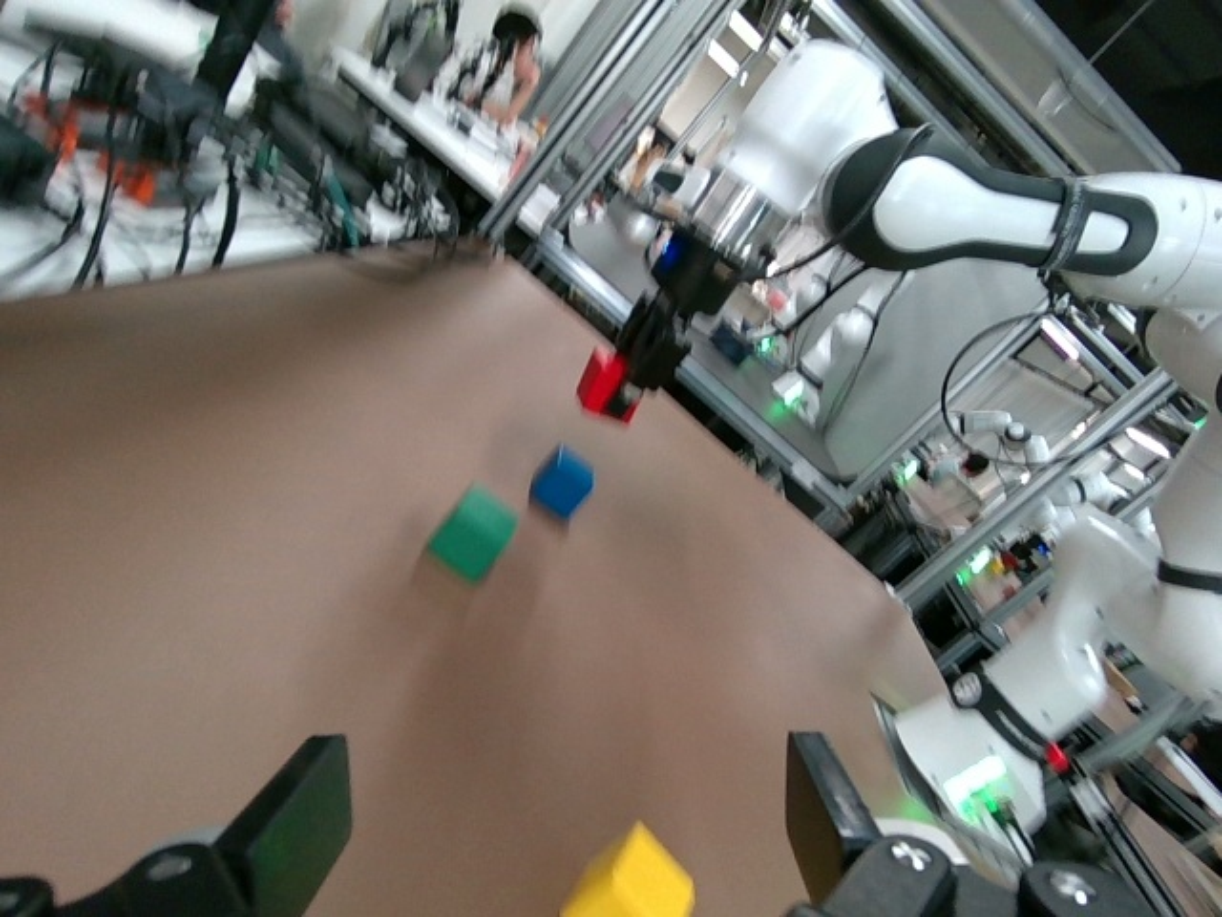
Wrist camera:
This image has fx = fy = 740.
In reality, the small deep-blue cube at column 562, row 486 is 2.3 in wide.
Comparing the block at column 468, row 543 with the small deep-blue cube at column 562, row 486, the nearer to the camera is the block.
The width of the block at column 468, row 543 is 2.6 in.
